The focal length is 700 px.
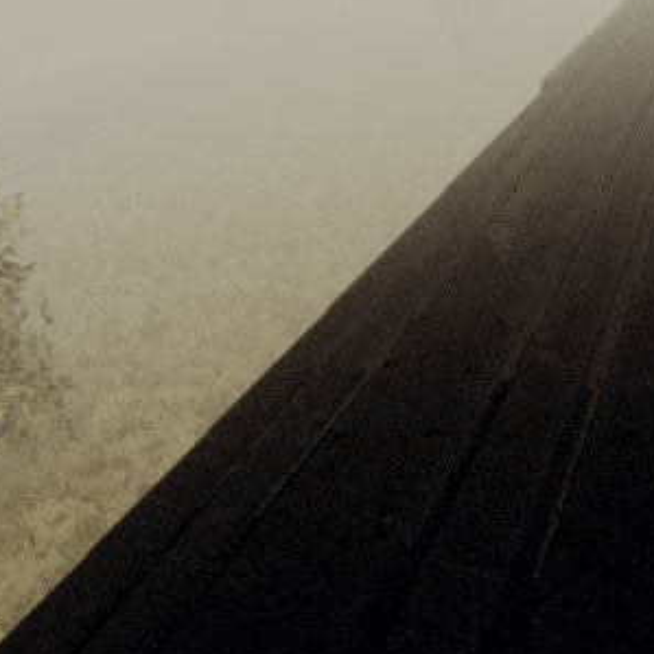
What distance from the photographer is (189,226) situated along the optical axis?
1806cm

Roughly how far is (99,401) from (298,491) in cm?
991

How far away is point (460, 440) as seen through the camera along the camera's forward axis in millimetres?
2202

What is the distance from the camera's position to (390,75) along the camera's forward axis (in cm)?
2809

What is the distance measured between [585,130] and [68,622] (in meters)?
4.11

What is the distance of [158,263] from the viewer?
16171 mm

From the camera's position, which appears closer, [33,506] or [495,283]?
[495,283]

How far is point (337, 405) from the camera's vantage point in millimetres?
2583

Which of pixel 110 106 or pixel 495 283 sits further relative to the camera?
pixel 110 106

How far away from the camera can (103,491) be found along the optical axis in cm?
1029

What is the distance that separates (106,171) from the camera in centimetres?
2283

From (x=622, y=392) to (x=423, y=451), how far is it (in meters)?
0.66

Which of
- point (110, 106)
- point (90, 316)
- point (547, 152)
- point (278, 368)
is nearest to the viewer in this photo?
point (278, 368)

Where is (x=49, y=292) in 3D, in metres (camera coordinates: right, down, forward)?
(-6.07, -0.87, 15.86)

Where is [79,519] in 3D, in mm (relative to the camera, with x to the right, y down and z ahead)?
(-3225, 2435, 10012)

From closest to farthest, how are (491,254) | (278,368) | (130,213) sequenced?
1. (278,368)
2. (491,254)
3. (130,213)

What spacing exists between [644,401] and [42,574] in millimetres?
8960

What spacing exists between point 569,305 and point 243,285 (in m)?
11.6

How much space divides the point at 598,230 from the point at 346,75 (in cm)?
2826

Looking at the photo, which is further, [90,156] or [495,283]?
[90,156]

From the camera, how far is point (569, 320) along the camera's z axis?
8.70 ft

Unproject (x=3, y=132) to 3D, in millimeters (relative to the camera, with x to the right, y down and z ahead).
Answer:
(-12923, -7899, 27931)

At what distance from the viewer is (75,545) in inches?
391
